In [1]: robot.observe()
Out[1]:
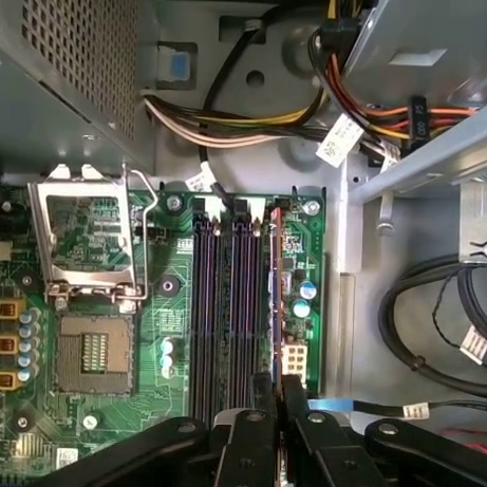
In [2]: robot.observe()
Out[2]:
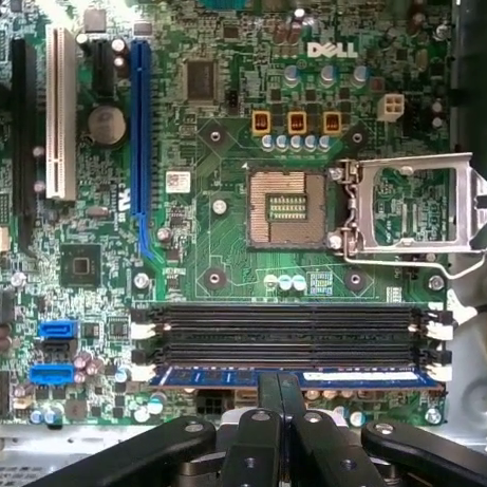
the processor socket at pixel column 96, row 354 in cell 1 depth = 22 centimeters
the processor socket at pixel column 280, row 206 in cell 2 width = 4 centimeters
